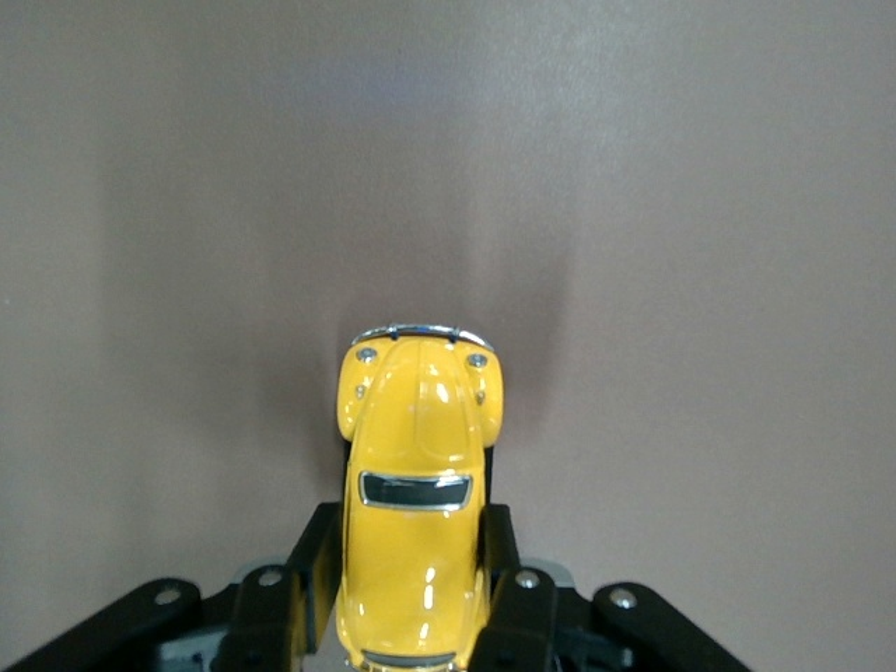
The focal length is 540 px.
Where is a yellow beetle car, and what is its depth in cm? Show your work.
Location: (422, 388)
Edge pixels: (345, 498), (487, 498)
Size in pixels = 487 - 345 = 142 px
Real size ~ 3.7 cm
Distance = focal length * real size / size in pixels = 540 * 3.7 / 142 = 14.1 cm
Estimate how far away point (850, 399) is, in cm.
17.2
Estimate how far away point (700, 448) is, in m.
0.17
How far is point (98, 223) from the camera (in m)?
0.15
